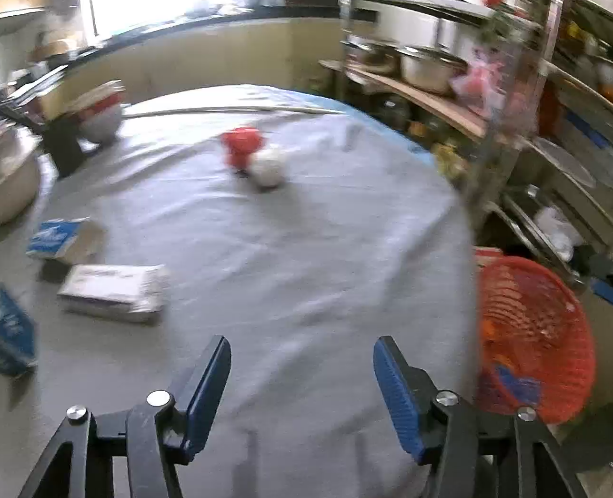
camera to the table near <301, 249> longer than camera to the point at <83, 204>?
no
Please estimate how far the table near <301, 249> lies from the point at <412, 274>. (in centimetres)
It comes to 10.5cm.
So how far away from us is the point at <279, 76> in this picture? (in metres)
Roughly 1.414m.
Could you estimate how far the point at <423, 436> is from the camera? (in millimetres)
61mm.
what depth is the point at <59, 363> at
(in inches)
Roughly 7.0in.
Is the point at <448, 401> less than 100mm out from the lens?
yes
